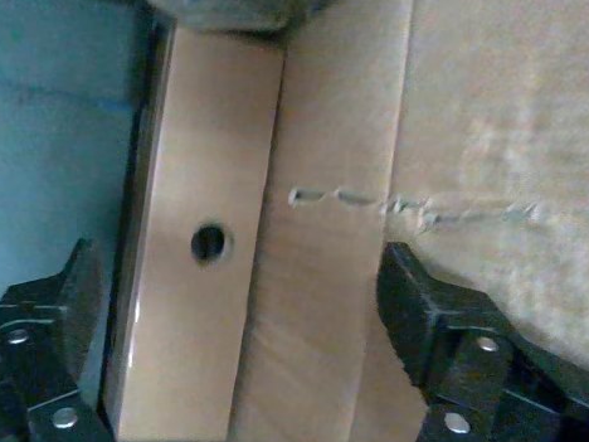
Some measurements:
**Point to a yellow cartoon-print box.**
No yellow cartoon-print box visible

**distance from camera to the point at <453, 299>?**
13.0 centimeters

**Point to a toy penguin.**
Not in the image

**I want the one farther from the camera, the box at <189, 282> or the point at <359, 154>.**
The box at <189, 282>

